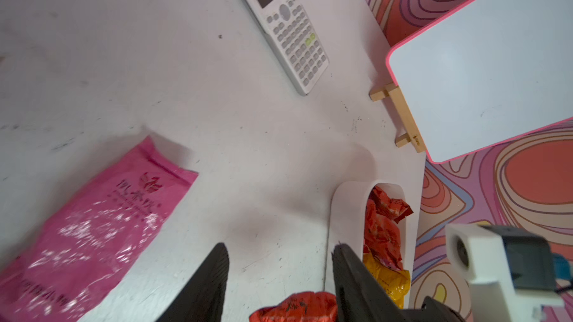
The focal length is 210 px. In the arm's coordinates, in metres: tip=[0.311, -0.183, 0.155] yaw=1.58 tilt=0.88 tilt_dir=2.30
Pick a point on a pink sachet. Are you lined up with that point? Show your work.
Pink sachet: pixel (92, 241)
Going straight down, the gripper lands at: (179, 201)
Gap right in the image ≈ -0.062 m
Gap up in the image ≈ -0.010 m
Image right, in the arm's axes = (cos(yaw), sin(yaw)) = (cos(1.58), sin(1.58)) = (-0.009, 1.000)
Image up, in the arm's axes = (-sin(yaw), cos(yaw)) = (-1.000, -0.009)
Move = gap right * image right + gap up * image up = -0.062 * (-0.009, 1.000) + (-0.010) * (-1.000, -0.009) = (0.011, -0.062) m
New position = tip + move = (0.311, -0.183) + (0.011, -0.062) = (0.322, -0.245) m
Length of the move = sqrt(0.011^2 + (-0.062)^2) = 0.063 m
Lined up (within 0.02 m)? 0.063 >= 0.02, so no
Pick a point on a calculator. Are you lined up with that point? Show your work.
Calculator: pixel (273, 1)
Going straight down, the gripper lands at: (179, 201)
Gap right in the image ≈ 0.097 m
Gap up in the image ≈ 0.218 m
Image right, in the arm's axes = (cos(yaw), sin(yaw)) = (cos(1.58), sin(1.58)) = (-0.009, 1.000)
Image up, in the arm's axes = (-sin(yaw), cos(yaw)) = (-1.000, -0.009)
Move = gap right * image right + gap up * image up = 0.097 * (-0.009, 1.000) + 0.218 * (-1.000, -0.009) = (-0.219, 0.095) m
New position = tip + move = (0.311, -0.183) + (-0.219, 0.095) = (0.092, -0.088) m
Length of the move = sqrt((-0.219)^2 + 0.095^2) = 0.239 m
Lined up (within 0.02 m)? 0.239 >= 0.02, so no
